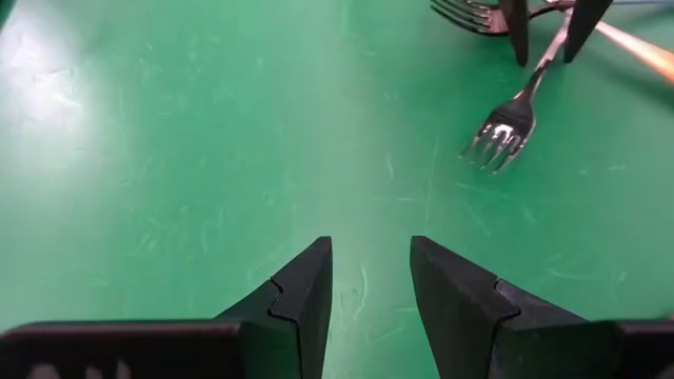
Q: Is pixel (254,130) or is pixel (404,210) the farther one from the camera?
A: Pixel (254,130)
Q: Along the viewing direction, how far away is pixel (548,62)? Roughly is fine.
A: Approximately 21 centimetres
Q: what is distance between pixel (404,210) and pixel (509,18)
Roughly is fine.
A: Approximately 12 centimetres
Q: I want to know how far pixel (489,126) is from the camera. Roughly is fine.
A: Approximately 20 centimetres
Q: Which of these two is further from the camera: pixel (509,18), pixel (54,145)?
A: Pixel (54,145)
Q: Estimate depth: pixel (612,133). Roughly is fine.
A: Approximately 19 centimetres
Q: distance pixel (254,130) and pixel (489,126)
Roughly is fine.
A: Approximately 16 centimetres
